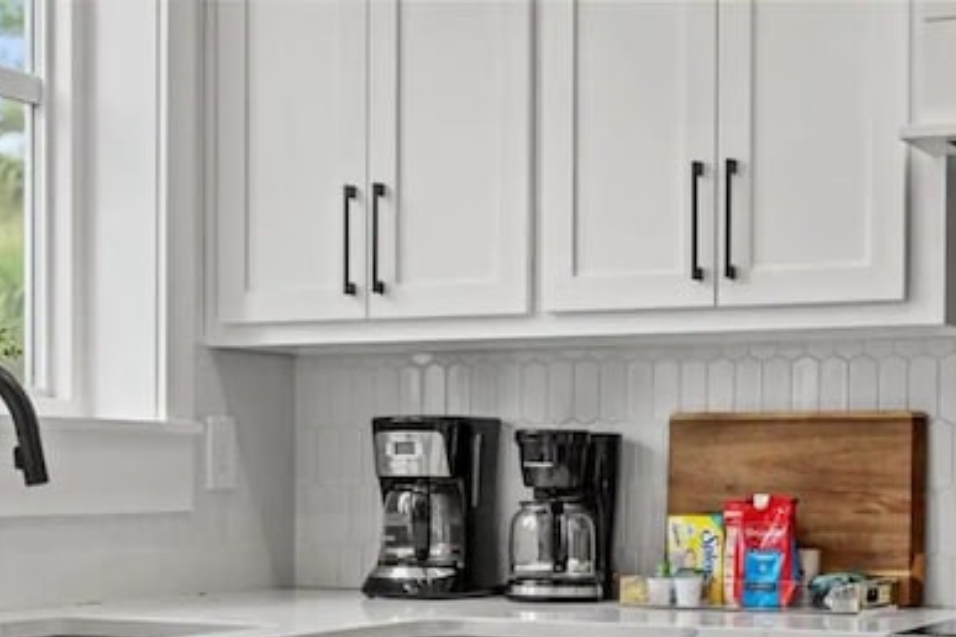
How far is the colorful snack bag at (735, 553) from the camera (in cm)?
389.5
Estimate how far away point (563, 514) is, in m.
4.031
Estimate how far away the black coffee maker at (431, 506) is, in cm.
412.5
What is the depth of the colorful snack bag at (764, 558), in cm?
385.2
